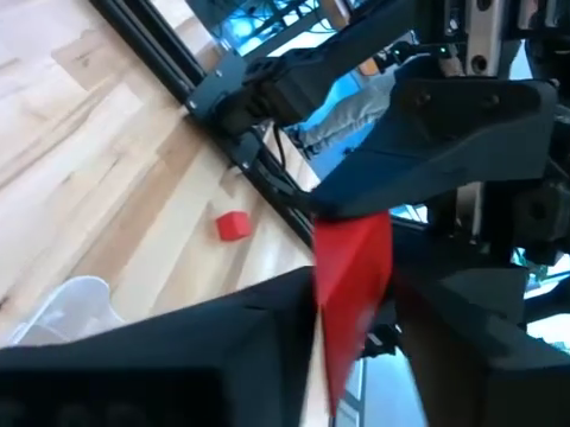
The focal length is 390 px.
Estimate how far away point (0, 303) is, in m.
0.268
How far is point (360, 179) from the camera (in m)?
0.108
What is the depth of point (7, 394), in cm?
3.5
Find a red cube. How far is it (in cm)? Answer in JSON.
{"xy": [234, 223], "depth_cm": 47.7}
